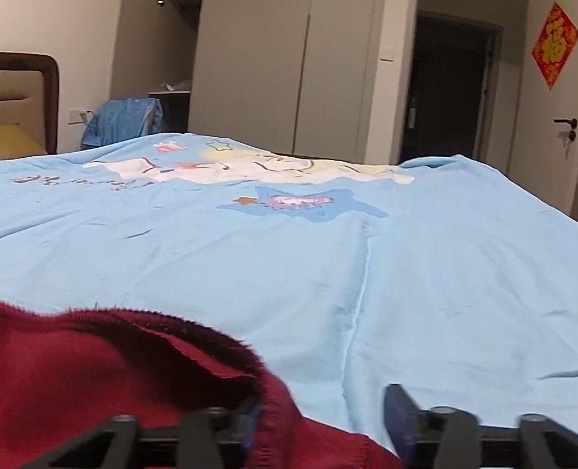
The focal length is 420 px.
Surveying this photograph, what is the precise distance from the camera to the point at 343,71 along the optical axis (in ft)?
8.669

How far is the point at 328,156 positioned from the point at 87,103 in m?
1.721

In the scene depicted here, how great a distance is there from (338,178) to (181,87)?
101.15 inches

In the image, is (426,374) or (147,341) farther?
(426,374)

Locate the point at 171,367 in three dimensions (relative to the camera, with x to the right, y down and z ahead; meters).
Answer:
(-0.044, 0.048, 0.142)

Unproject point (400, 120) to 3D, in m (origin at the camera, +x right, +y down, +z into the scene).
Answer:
(0.730, -0.790, 2.663)

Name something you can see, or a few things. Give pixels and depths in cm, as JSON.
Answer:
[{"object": "door", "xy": [567, 91], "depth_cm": 175.6}, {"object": "grey wardrobe", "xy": [268, 47], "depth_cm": 271.8}]

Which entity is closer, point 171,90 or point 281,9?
point 281,9

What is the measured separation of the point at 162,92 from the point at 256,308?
317.8cm

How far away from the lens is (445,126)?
12.799 ft

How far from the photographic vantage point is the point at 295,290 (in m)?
0.364

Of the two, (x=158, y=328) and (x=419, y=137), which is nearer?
(x=158, y=328)

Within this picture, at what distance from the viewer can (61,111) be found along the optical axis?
2318 mm

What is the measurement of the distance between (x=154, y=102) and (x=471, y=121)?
3.012 metres

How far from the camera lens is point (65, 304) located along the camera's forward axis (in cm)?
31.9

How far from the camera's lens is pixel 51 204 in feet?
2.193

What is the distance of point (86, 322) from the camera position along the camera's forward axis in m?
0.148

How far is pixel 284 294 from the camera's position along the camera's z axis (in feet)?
1.171
